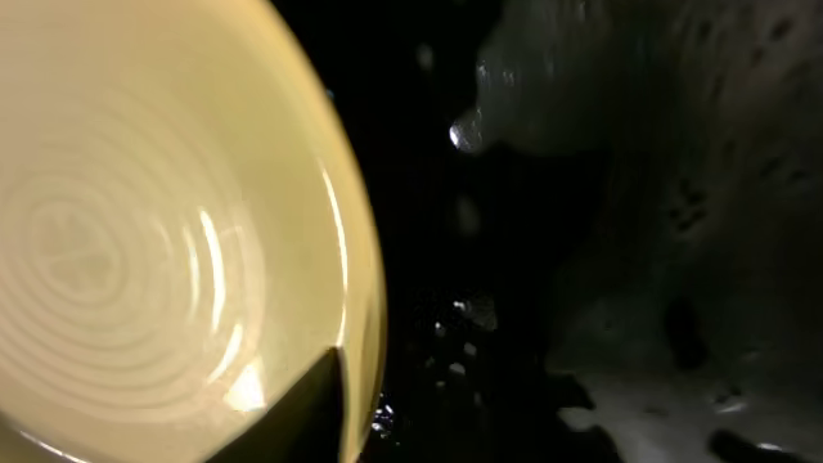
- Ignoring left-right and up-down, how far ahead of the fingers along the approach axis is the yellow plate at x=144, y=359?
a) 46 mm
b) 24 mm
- b) 24 mm
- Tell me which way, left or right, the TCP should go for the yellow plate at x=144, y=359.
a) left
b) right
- a) left
